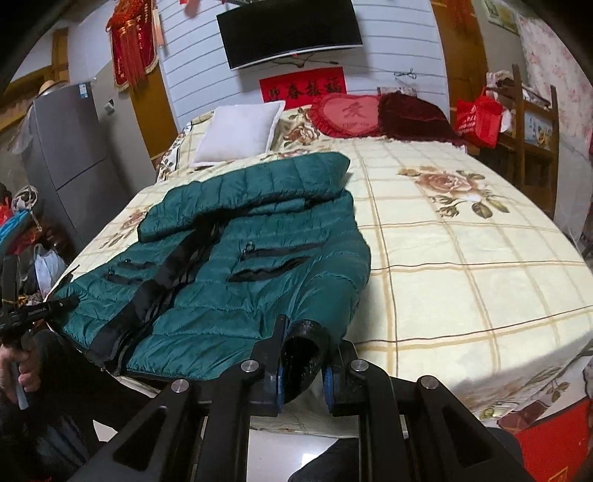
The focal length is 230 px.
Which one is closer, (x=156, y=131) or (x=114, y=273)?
(x=114, y=273)

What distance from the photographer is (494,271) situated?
0.208 metres

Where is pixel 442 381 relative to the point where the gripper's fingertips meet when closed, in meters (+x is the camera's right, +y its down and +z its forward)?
(0.117, 0.060, 0.013)

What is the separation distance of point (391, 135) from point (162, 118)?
1.463 metres

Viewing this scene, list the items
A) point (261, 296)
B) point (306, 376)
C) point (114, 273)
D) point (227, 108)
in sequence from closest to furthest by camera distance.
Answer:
point (306, 376) < point (261, 296) < point (114, 273) < point (227, 108)

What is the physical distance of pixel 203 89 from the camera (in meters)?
1.043

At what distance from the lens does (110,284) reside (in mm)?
267

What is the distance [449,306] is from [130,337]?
31.3 cm

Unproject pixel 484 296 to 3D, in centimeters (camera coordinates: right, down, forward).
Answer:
(20.5, 3.7, 18.8)

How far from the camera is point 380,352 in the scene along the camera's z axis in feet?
0.589

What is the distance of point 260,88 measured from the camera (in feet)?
3.442

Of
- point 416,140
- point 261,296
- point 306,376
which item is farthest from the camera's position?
point 416,140

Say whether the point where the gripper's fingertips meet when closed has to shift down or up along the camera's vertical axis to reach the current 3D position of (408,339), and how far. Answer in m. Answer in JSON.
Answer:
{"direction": "down", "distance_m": 0.032}

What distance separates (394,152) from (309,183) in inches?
17.55

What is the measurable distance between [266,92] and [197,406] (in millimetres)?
1468

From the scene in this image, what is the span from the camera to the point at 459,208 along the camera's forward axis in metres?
0.327

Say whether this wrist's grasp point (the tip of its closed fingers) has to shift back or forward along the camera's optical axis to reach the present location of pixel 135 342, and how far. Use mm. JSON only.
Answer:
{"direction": "forward", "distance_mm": 32}

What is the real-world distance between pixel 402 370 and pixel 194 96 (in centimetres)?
166.7

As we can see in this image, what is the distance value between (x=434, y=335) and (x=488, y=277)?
11.8cm

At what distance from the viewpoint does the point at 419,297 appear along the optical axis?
0.694 ft

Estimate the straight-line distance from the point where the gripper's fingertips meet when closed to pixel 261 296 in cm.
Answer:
9.3

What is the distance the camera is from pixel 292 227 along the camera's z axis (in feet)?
1.054

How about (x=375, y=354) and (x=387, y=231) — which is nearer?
(x=375, y=354)

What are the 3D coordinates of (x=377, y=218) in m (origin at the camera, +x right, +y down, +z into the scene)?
(0.123, -0.070, 0.339)

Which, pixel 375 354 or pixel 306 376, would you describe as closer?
pixel 306 376

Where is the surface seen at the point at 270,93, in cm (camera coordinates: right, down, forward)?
(-16.6, -99.8, 107.3)

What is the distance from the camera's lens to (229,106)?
0.970 metres
